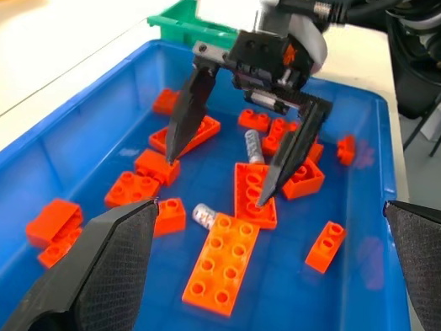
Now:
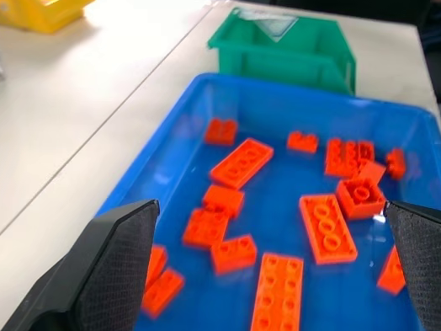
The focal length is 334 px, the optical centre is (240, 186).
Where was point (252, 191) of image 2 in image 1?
[190, 161]
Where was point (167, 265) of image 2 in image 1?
[83, 224]
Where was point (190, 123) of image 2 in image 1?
[135, 86]
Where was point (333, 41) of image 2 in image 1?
hidden
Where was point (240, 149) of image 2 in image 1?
hidden
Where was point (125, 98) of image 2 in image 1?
[79, 64]
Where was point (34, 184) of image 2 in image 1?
out of view
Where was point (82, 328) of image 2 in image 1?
on the gripper
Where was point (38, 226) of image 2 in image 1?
out of view
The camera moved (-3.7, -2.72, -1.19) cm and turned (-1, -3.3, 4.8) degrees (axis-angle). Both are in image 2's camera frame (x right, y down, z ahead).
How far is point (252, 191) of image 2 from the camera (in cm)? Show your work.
Same point in image 1: (190, 161)
Lens distortion: small
Without the rotation = (190, 161) rotated by (1, 3.3, -4.8) degrees = (207, 159)
Disparity in x = 207 - 252 = -45 px
Pixels from centre = 207 - 240 = -33 px
Depth = (focal length · move right - pixels from centre · move ahead) / disparity = (334 · (-3.7) - (-33) · (-1.19)) / (-45) = (-1235.8 - 39.27) / (-45) = -1275.07 / (-45) = 28.3 cm
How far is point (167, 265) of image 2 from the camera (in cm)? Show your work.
Same point in image 1: (83, 224)
Lens distortion: small
Without the rotation = (83, 224) rotated by (1, 3.3, -4.8) degrees = (110, 229)
Disparity in x = 110 - 167 = -57 px
Pixels from centre = 110 - 240 = -130 px
Depth = (focal length · move right - pixels from centre · move ahead) / disparity = (334 · (-3.7) - (-130) · (-1.19)) / (-57) = (-1235.8 - 154.7) / (-57) = -1390.5 / (-57) = 24.4 cm
